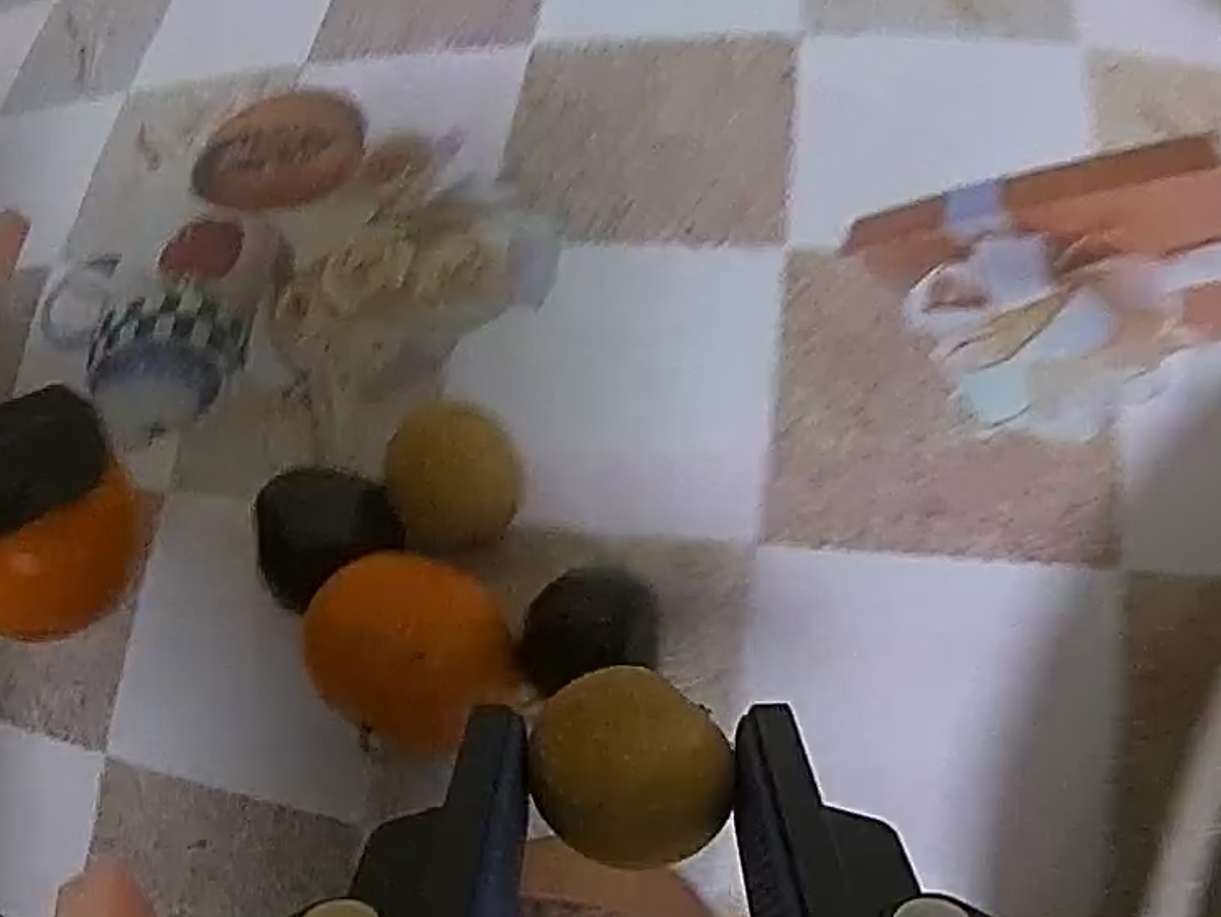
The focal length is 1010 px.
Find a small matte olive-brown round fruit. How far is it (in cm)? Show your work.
Position in the image: (627, 759)
Endpoints: (631, 667), (631, 868)
Size in pixels = 868 - 667 = 201 px
Real size ≈ 2.4 cm
Depth = focal length · real size / size in pixels = 1010 · 2.4 / 201 = 12.1 cm
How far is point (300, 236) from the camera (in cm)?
22.8
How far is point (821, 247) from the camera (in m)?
0.196
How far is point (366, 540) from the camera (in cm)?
18.0
